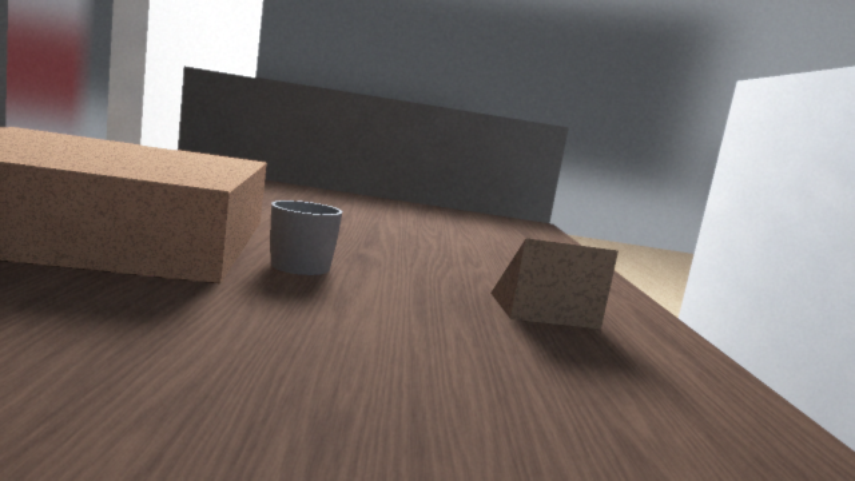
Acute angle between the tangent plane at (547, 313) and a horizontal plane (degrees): 90
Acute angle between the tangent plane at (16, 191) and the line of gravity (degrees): 0
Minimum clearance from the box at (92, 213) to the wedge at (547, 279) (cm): 18
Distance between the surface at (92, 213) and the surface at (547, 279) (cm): 28
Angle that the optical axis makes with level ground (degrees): 11
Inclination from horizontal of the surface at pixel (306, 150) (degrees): 90
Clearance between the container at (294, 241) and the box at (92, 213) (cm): 2
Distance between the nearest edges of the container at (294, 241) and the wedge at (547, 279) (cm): 12
